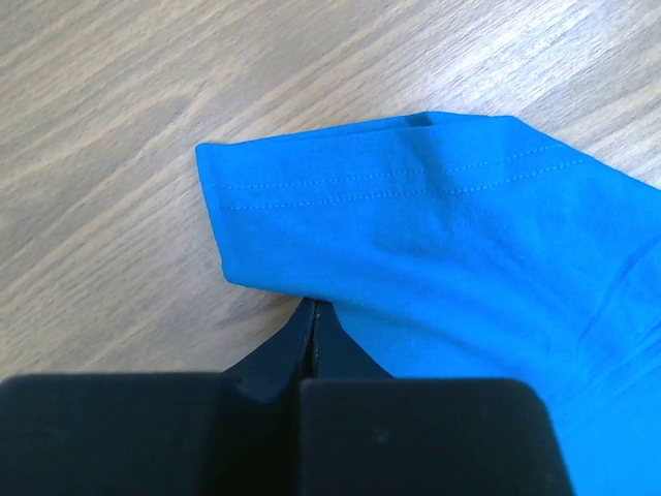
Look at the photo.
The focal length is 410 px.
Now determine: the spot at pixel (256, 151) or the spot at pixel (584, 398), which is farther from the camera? spot at pixel (584, 398)
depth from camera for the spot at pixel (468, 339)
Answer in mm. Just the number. 155
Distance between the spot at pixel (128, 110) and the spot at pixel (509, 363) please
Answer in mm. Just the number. 169
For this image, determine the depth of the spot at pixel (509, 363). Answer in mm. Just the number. 160
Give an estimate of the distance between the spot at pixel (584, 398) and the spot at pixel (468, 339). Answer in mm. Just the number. 60
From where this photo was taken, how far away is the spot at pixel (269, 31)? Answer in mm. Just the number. 132
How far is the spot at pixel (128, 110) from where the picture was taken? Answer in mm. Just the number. 135
